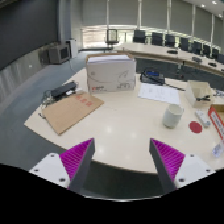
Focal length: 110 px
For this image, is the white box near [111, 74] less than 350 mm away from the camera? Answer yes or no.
No
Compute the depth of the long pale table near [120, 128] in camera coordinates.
558 mm
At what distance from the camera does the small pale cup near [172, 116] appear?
485 mm
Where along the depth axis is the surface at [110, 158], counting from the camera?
443 mm
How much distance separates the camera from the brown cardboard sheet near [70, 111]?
649 mm
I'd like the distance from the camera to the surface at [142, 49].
1824 mm
